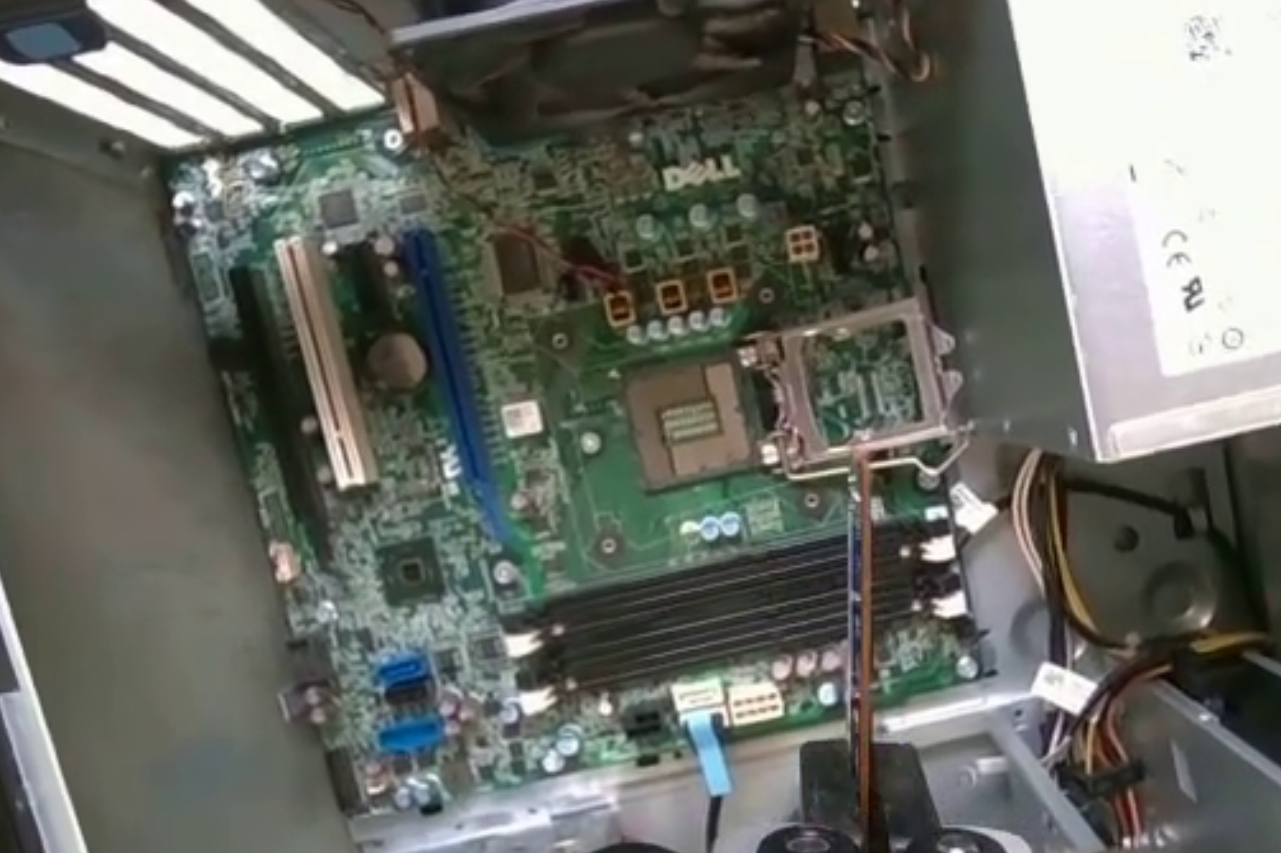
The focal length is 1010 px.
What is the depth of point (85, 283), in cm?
29.7
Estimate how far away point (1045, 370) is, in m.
0.24
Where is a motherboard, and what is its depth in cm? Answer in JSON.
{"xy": [559, 388], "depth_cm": 35.7}
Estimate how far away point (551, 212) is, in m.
0.35
